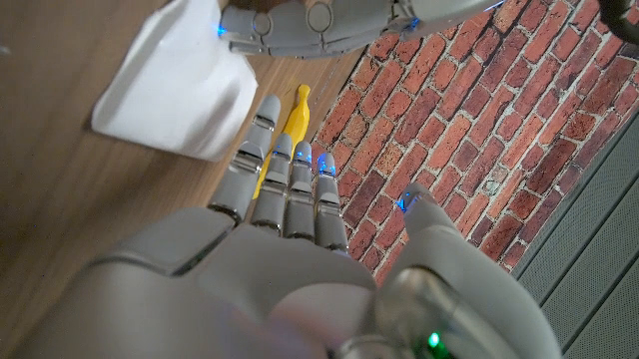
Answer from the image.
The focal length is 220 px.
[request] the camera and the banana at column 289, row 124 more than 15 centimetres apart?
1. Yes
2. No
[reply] 1
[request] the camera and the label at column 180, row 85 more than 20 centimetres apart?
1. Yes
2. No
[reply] 2
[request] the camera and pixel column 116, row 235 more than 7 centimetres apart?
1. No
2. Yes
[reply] 2
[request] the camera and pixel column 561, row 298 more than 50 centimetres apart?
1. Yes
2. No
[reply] 1
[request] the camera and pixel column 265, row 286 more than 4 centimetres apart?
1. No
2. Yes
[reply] 2
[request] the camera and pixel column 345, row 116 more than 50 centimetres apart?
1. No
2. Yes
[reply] 2
